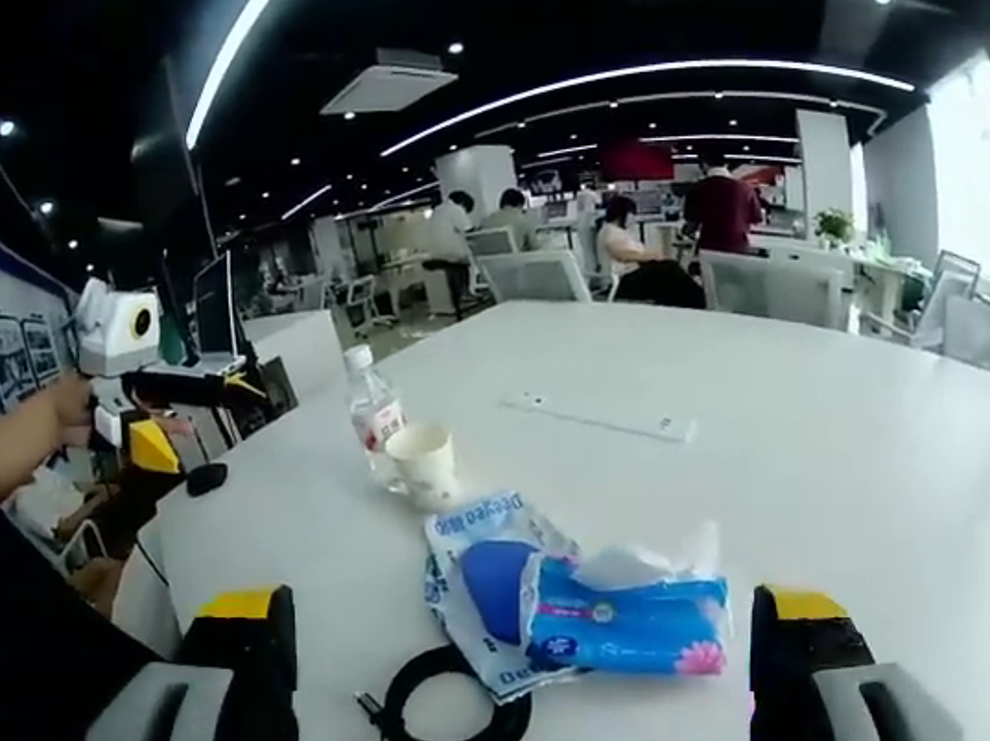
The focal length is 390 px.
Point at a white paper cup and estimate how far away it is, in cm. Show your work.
Location: (437, 489)
Endpoints: (403, 480), (453, 452)
Size in the image = sqrt((453 - 403)^2 + (480 - 452)^2) = 57 px
True size: about 6.1 cm
Depth = focal length * true size / size in the image = 390 * 6.1 / 57 = 41.7 cm
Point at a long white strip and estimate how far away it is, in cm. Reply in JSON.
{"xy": [531, 93], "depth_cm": 322.3}
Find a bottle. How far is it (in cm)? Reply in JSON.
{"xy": [377, 411], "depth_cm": 41.2}
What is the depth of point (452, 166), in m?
4.770
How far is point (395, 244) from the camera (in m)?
5.060
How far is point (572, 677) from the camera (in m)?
0.204
